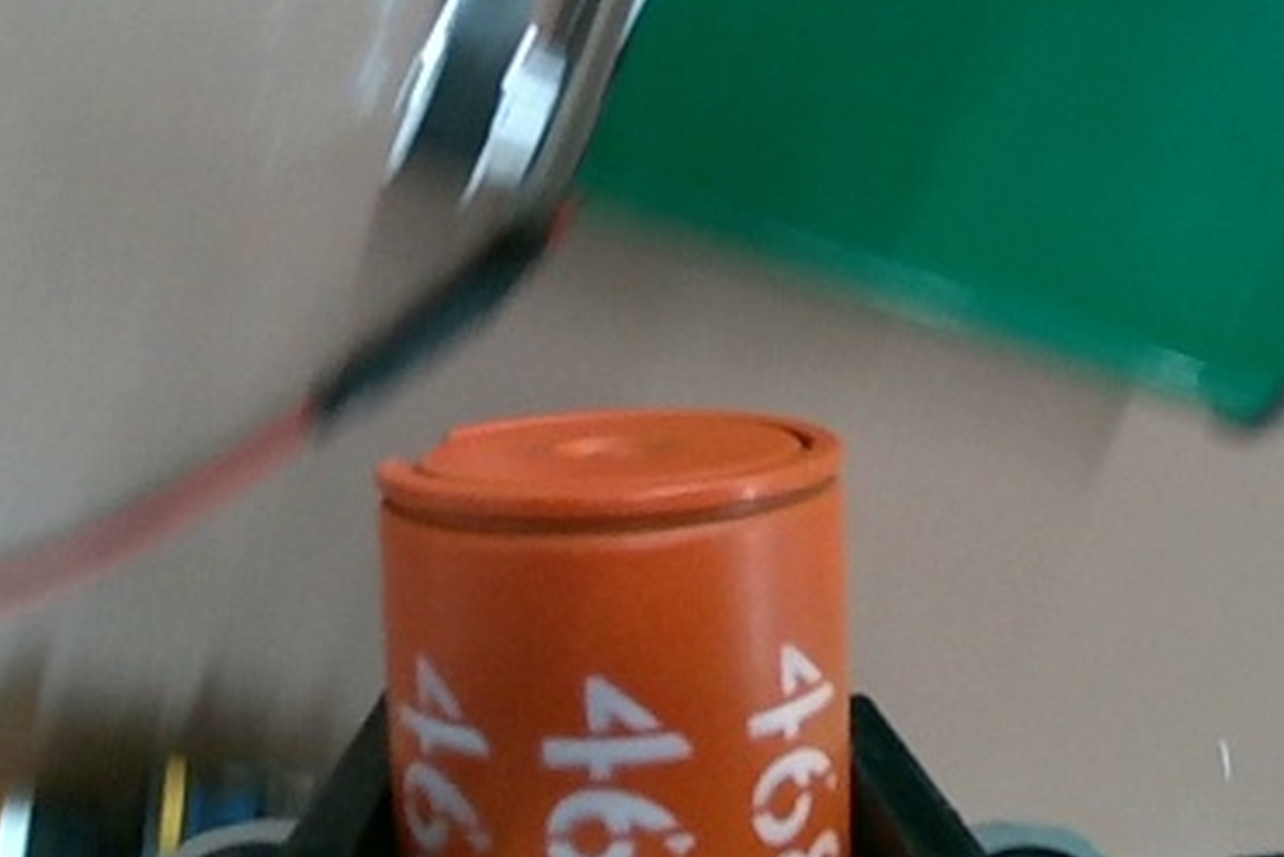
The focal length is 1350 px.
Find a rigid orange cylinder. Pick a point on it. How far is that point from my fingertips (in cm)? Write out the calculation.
Where the fingertips would meet: at (637, 752), depth ≈ 16.4 cm
Rigid orange cylinder: at (619, 730), depth ≈ 10.8 cm
Ahead = object depth − fingertip depth = 10.8 − 16.4 = -5.6 cm
Right of the fingertips ≈ 0.2 cm
Down from the fingertips ≈ -2.3 cm
Total distance = √(ahead² + right² + down²) = √((-5.6)² + 0.2² + (-2.3)²) = 6.1 cm
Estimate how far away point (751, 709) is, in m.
0.112
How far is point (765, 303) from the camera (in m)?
0.301
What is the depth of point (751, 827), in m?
0.112
